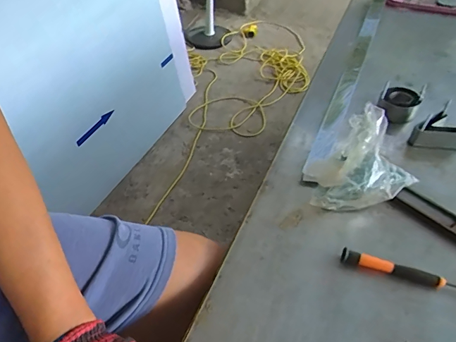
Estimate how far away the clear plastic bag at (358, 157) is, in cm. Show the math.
Edge pixels: (312, 205), (395, 164)
True size ≈ 11.2 cm
Apparent size = sqrt((395 - 312)^2 + (205 - 164)^2) = 93 px
Focal length ≈ 400 px
Depth = focal length * true size / apparent size = 400 * 11.2 / 93 = 48.2 cm
